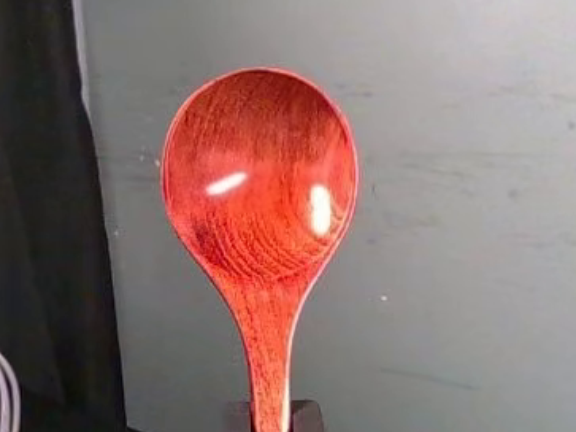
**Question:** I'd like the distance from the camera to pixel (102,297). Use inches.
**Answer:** 36.0 in.

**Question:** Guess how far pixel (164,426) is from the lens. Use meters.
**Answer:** 0.974 m, roughly.

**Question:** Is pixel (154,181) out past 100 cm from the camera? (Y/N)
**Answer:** N

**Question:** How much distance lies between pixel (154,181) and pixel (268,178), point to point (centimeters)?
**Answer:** Estimated: 72.0 cm.

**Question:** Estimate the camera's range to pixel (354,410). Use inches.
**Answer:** It's roughly 31.8 in from the lens.

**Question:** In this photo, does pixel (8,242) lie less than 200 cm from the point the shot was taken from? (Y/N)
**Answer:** Y

